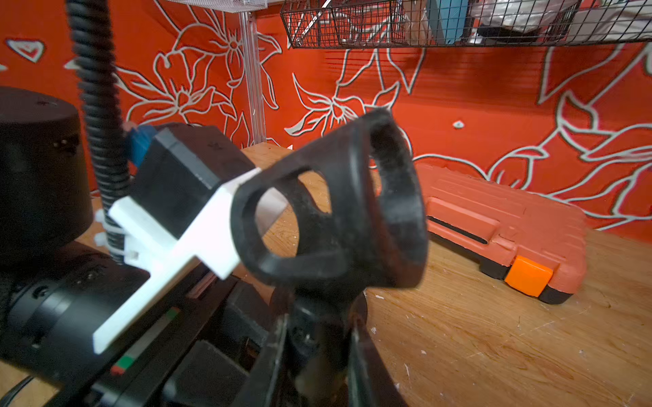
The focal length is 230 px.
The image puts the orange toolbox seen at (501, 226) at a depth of 0.313 metres.
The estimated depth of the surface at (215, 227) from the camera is 0.075 metres.
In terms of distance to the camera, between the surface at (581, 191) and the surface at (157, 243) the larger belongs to the surface at (581, 191).
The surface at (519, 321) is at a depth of 0.261 metres.
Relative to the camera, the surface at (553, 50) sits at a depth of 0.387 metres.
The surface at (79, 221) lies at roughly 0.115 metres from the camera.
